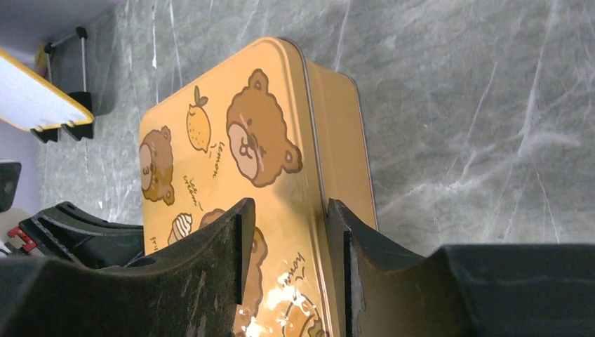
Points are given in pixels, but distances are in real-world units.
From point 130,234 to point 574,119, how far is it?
1.046ft

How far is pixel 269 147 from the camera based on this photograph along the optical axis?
162 mm

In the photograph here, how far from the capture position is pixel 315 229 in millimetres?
149

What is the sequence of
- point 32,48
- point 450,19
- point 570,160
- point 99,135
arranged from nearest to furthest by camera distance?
point 570,160
point 450,19
point 99,135
point 32,48

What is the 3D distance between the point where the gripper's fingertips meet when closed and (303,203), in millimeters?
6

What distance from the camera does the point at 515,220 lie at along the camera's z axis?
156mm

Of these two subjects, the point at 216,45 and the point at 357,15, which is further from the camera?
the point at 216,45

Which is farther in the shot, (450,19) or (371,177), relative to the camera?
(371,177)

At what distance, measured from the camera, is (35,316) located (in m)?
0.031

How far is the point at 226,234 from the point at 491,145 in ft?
0.468

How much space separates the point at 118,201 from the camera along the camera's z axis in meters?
0.425

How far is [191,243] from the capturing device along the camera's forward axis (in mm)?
91

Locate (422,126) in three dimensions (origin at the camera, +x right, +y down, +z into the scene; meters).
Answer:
(0.071, -0.024, 0.181)

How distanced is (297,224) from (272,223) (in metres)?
0.018

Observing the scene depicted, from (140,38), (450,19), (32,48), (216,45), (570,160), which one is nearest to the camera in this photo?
(570,160)

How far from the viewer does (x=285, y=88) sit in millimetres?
152

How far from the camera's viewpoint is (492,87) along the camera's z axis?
15.8 cm

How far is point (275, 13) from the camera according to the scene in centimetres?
24.1

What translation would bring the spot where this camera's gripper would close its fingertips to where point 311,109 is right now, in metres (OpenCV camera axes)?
(0.010, -0.049, 0.009)

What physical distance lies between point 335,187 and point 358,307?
0.301ft

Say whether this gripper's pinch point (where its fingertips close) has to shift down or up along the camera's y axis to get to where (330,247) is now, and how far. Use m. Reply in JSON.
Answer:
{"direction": "down", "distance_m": 0.019}

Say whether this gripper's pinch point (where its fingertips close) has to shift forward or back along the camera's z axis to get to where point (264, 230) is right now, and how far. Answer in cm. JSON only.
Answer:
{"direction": "forward", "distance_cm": 2.0}

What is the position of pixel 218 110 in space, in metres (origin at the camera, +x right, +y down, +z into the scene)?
(-0.052, -0.035, 0.189)

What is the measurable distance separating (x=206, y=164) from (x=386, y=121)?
0.120 meters

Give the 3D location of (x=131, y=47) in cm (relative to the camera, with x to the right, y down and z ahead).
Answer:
(-21.5, -15.0, 37.8)

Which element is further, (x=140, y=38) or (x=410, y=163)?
(x=140, y=38)

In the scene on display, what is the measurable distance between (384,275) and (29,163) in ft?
2.773
